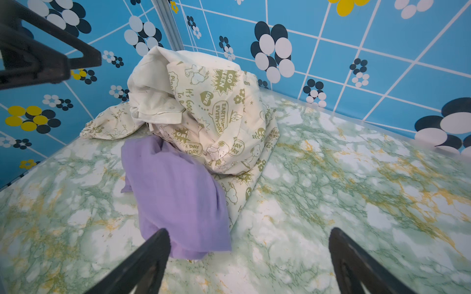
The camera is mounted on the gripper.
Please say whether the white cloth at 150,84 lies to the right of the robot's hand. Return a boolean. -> false
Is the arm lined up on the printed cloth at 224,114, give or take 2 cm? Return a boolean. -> false
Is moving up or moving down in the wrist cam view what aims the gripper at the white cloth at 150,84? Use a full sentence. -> In the wrist camera frame, the gripper points at the white cloth at 150,84 by going up.
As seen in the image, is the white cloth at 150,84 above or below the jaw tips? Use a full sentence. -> The white cloth at 150,84 appears above the jaw tips in the image.
